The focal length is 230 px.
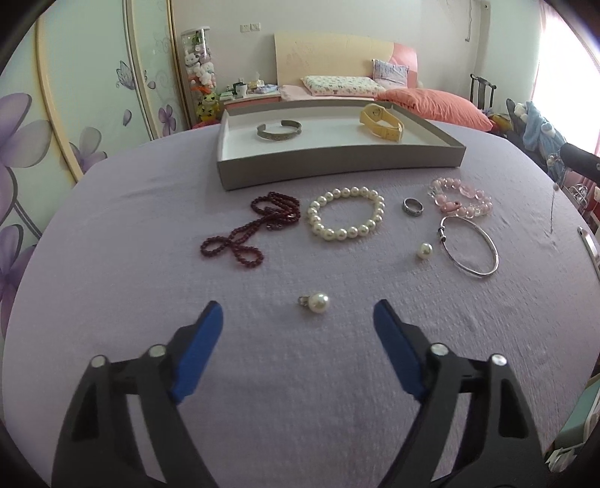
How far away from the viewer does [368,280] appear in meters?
0.154

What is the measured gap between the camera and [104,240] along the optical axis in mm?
185

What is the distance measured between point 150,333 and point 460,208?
29.9 cm

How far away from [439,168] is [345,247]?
20.9 centimetres

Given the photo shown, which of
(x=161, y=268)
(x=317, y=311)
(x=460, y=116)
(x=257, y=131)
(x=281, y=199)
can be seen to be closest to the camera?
(x=317, y=311)

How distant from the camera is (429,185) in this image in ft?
0.762

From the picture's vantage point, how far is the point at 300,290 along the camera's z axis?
0.495ft

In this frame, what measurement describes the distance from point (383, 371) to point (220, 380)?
9.5 cm

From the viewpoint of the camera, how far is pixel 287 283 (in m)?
0.154

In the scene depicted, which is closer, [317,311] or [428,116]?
[317,311]

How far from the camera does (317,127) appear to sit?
1.081ft

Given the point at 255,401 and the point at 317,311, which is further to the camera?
the point at 317,311

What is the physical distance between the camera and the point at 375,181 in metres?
0.231

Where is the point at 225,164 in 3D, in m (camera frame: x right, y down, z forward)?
(-0.070, -0.076, 0.200)

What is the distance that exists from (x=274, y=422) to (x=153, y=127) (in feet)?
5.204

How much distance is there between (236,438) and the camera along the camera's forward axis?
8.8 cm

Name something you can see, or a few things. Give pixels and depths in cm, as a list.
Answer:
- lilac tablecloth (131, 263): 16.6 cm

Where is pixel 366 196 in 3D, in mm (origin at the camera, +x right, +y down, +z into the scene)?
(65, -47, 212)
